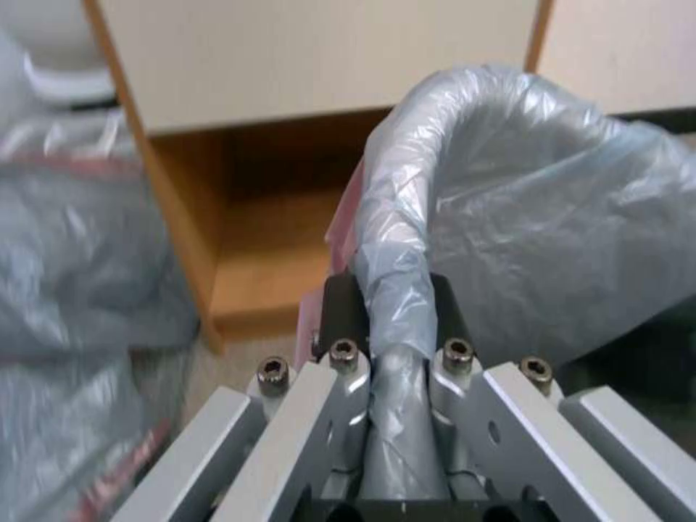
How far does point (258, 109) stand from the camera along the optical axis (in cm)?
32.3

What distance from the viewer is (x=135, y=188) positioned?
0.511 metres

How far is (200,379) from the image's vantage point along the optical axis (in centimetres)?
49.5

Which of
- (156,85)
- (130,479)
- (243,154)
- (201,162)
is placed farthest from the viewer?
(243,154)

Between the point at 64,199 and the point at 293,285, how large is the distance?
0.274 m

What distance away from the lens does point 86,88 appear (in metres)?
0.847

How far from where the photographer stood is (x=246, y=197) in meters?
0.616

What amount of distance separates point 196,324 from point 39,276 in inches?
8.93

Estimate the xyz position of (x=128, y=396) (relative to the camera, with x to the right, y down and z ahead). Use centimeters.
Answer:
(-23.8, 11.1, 38.4)

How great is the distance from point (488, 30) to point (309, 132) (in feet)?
1.388

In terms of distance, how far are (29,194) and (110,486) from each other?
24.1cm

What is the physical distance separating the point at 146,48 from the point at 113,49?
0.026 metres

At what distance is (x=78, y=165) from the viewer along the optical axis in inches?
18.25

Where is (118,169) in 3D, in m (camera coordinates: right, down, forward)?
(-0.329, -0.097, 0.509)

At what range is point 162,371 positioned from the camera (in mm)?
506

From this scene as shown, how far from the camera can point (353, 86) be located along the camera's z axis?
1.054 feet

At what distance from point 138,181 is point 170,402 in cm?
24.4

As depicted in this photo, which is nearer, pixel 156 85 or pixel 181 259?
pixel 156 85

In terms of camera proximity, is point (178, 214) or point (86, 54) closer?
point (178, 214)

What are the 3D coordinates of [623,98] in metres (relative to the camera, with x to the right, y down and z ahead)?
(0.578, -0.254, 0.749)

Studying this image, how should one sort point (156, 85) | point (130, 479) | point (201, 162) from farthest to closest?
point (201, 162) → point (130, 479) → point (156, 85)

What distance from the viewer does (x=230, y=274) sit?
51.2cm
